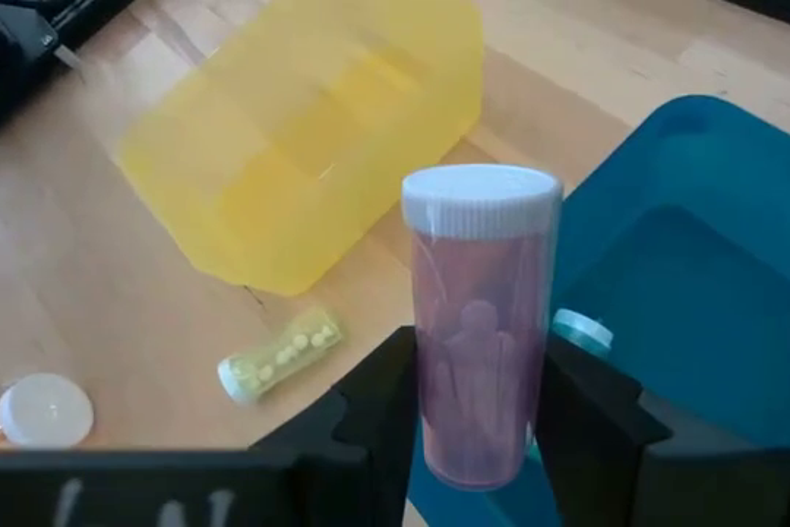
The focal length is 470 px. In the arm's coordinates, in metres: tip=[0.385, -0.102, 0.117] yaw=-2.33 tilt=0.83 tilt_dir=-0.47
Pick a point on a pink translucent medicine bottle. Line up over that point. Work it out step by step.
Pink translucent medicine bottle: pixel (480, 315)
Where the gripper would land: (481, 344)
Gap right in the picture ≈ 0.006 m
Gap up in the picture ≈ -0.003 m
Picture right, in the arm's axes = (cos(yaw), sin(yaw)) = (cos(-2.33), sin(-2.33)) = (-0.688, -0.725)
Picture up, in the arm's axes = (-sin(yaw), cos(yaw)) = (0.725, -0.688)
Move = gap right × picture right + gap up × picture up = 0.006 × (-0.688, -0.725) + (-0.003) × (0.725, -0.688) = (-0.006, -0.002) m
Goal = tip + move = (0.385, -0.102) + (-0.006, -0.002) = (0.379, -0.104) m
Length of the move = √((-0.006)² + (-0.002)²) = 0.006 m
Lined up before the move (within 0.02 m)? 0.006 < 0.02, so yes
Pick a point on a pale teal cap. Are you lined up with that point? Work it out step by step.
Pale teal cap: pixel (584, 330)
Where the gripper would land: (481, 344)
Gap right in the picture ≈ 0.024 m
Gap up in the picture ≈ 0.031 m
Picture right, in the arm's axes = (cos(yaw), sin(yaw)) = (cos(-2.33), sin(-2.33)) = (-0.688, -0.725)
Picture up, in the arm's axes = (-sin(yaw), cos(yaw)) = (0.725, -0.688)
Move = gap right × picture right + gap up × picture up = 0.024 × (-0.688, -0.725) + 0.031 × (0.725, -0.688) = (0.006, -0.039) m
Goal = tip + move = (0.385, -0.102) + (0.006, -0.039) = (0.391, -0.141) m
Length of the move = √(0.006² + (-0.039)²) = 0.039 m
Lined up (within 0.02 m)? 0.039 ≥ 0.02, so no
